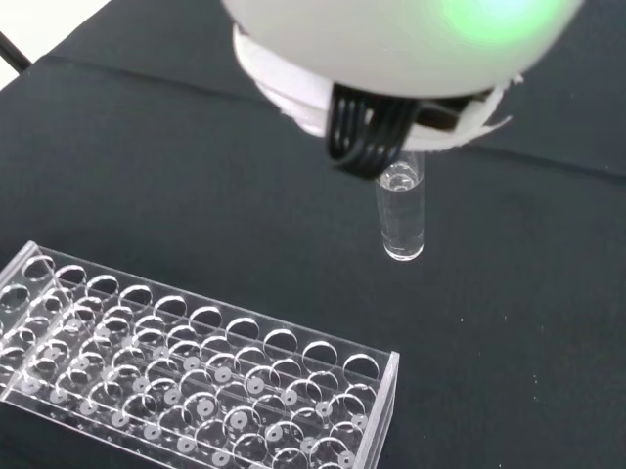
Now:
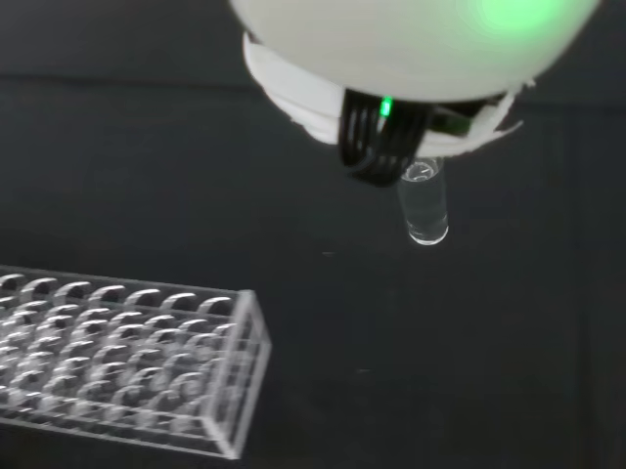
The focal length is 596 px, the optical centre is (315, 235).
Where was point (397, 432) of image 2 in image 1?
out of view
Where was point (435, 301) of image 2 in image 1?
[589, 401]
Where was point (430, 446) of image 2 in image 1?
out of view
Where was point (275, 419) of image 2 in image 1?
out of view
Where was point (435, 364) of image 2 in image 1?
out of view
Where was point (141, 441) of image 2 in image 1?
out of view
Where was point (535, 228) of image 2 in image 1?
out of view
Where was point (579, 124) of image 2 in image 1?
out of view
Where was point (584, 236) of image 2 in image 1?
out of view
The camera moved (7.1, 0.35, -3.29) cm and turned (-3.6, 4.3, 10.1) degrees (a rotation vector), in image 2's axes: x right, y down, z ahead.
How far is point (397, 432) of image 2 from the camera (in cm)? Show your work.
Same point in image 1: out of view, so can't triangulate
Depth by eye ~ 38.1 cm
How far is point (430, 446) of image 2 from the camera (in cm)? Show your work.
Same point in image 1: out of view, so can't triangulate
Depth by eye ~ 37.4 cm
